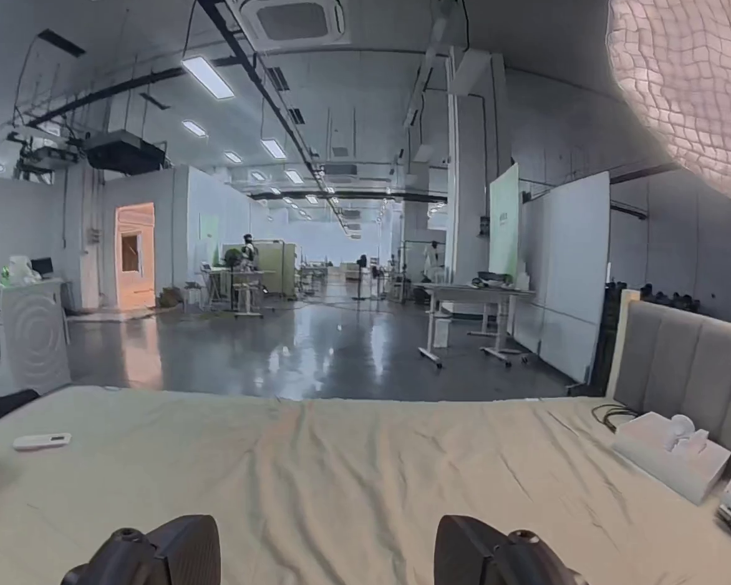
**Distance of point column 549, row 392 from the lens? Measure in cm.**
That's 257 centimetres.

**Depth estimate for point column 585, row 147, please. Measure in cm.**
It's roughly 635 centimetres from the lens.

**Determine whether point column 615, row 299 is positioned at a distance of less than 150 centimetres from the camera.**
nope

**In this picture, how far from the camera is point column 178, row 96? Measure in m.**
Its depth is about 5.89 metres.

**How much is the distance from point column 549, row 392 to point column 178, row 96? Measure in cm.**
I'd say 779 centimetres.

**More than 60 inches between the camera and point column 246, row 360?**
yep

